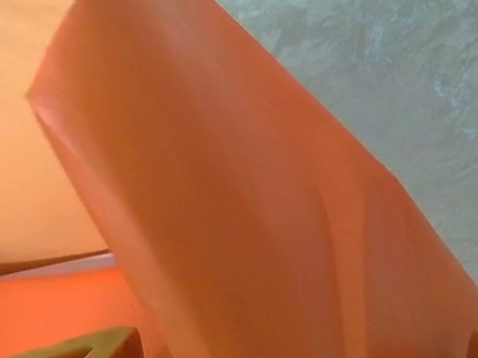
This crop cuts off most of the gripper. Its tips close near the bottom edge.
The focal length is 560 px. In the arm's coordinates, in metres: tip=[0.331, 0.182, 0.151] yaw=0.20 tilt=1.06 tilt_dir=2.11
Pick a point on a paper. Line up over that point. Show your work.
Paper: at (223, 186)
Spot straight below the gripper: (306, 354)
Offset right in the image ≈ 0.007 m, after correcting for the viewing angle (in raw pixels, the point is left of the landing spot)
Offset up in the image ≈ 0.016 m
Image right, in the arm's axes = (cos(yaw), sin(yaw)) = (cos(0.20), sin(0.20)) = (0.980, 0.199)
Image up, in the arm's axes = (-sin(yaw), cos(yaw)) = (-0.199, 0.980)
Move = offset right × image right + offset up × image up = 0.007 × (0.980, 0.199) + 0.016 × (-0.199, 0.980) = (0.004, 0.017) m
Goal = tip + move = (0.331, 0.182) + (0.004, 0.017) = (0.335, 0.199) m
Distance to move = √(0.004² + 0.017²) = 0.017 m
Lined up to begin with (within 0.02 m)? 0.017 < 0.02, so yes
